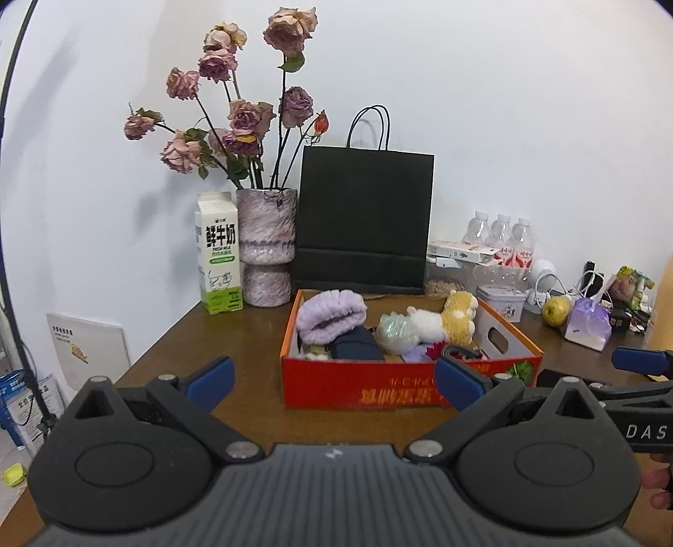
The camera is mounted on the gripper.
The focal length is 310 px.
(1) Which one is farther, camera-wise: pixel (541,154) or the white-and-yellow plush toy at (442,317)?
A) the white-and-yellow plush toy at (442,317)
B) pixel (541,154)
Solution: B
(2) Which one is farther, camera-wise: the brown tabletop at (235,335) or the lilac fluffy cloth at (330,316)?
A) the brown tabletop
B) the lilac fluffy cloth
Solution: A
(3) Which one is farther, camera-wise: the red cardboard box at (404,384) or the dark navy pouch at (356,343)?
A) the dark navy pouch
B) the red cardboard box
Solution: A
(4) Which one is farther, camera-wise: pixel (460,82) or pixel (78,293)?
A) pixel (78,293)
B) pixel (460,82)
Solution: A
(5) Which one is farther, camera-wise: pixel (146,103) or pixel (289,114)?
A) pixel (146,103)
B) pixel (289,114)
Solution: A
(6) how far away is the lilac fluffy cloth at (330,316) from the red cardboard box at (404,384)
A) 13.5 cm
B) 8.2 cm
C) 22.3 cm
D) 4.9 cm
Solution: A
